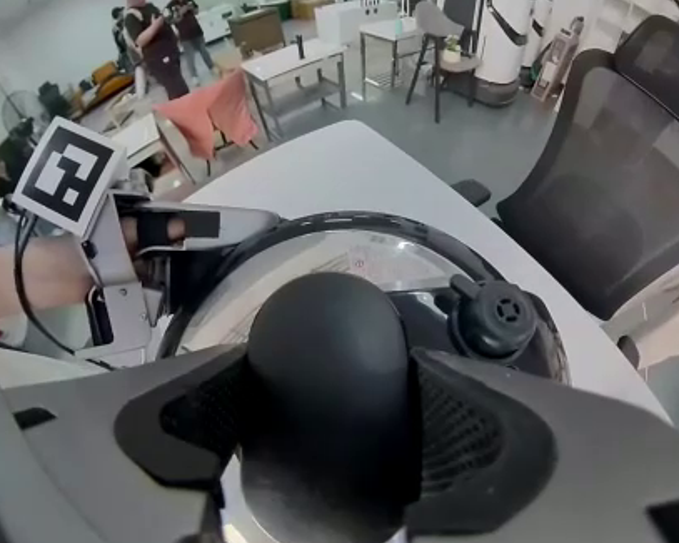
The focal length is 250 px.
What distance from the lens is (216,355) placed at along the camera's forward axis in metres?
0.082

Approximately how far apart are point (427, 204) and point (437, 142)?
152.4 cm

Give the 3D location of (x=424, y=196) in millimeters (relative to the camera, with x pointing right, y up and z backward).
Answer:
(160, 136, -443)

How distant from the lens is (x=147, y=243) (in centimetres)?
15.6

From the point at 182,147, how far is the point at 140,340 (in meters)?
2.510

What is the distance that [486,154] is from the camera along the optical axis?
1.531 m

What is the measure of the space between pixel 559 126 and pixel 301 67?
5.411 ft

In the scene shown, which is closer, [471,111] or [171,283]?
[171,283]

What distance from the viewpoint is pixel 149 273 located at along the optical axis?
0.169 m

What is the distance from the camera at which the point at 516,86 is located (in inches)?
63.36

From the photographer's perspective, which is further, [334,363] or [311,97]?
[311,97]

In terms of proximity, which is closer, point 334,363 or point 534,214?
point 334,363

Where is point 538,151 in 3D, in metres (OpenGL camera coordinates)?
(1.557, 0.862, -1.516)

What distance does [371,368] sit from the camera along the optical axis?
0.257ft

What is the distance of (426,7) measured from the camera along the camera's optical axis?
1.156 metres

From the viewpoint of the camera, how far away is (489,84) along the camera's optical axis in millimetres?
1550

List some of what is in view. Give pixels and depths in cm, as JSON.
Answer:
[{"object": "lid knob", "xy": [322, 353], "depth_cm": 7.8}]

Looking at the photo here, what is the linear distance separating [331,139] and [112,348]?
568mm
